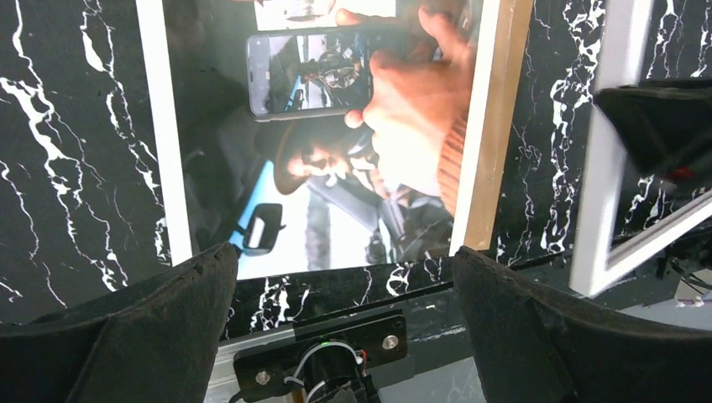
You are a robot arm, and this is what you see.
Does point (548, 382) or point (386, 162) sit farther from the camera? Reply in plain English.
When point (548, 382) and point (386, 162) are compared by camera distance, the farther is point (386, 162).

Which object, point (243, 360) or point (346, 45), has more distance to the camera? Reply in plain English.
Depth comparison of point (243, 360) and point (346, 45): the farther is point (243, 360).

Point (288, 321) — depth in cm? Reply in plain English.
The range from the camera to point (288, 321) is 39.1cm.

Would point (238, 370) be more than 52cm from the camera in this shot?
no

Depth estimate for point (357, 179), please. In cm, please. Reply in plain English.
The camera depth at point (357, 179) is 34.8cm.

